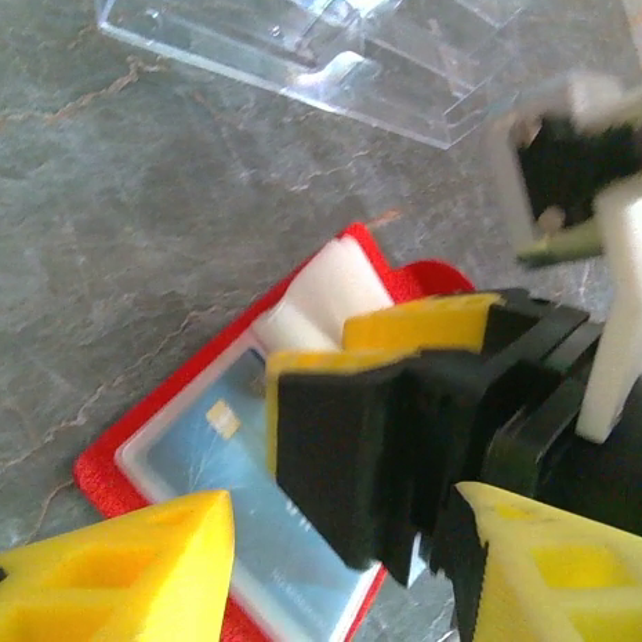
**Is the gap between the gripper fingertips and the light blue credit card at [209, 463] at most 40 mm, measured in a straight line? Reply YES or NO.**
NO.

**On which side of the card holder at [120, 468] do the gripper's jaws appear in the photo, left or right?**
Right.

